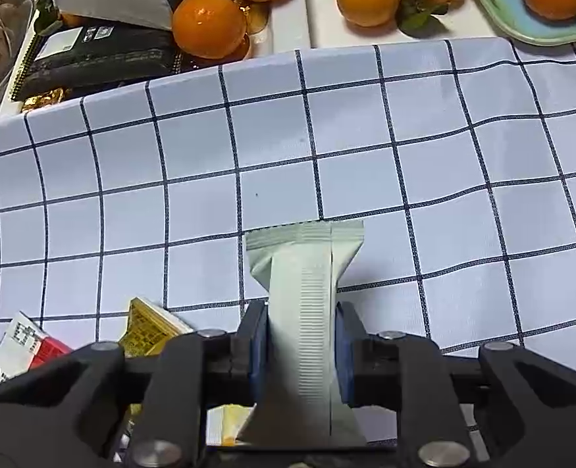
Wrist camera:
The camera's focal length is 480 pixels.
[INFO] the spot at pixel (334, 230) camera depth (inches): 6.1
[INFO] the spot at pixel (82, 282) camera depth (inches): 10.3
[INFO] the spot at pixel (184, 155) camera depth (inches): 10.4
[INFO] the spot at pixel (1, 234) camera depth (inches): 11.1
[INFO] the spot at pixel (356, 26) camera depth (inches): 11.0
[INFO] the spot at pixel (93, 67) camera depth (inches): 11.3
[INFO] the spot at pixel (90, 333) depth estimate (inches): 9.7
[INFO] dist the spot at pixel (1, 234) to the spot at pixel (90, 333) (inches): 4.0
